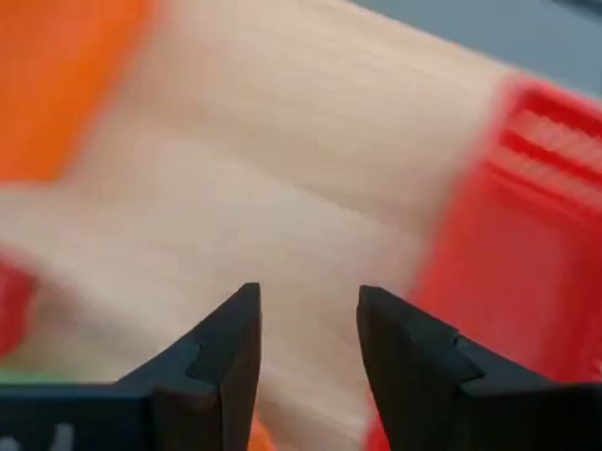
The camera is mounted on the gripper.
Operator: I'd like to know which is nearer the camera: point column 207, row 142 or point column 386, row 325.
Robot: point column 386, row 325
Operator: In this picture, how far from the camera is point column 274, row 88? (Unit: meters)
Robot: 0.224
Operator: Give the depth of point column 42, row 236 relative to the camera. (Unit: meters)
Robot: 0.204
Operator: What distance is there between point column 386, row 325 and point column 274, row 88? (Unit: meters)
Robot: 0.173
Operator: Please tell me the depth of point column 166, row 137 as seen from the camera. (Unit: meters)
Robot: 0.216
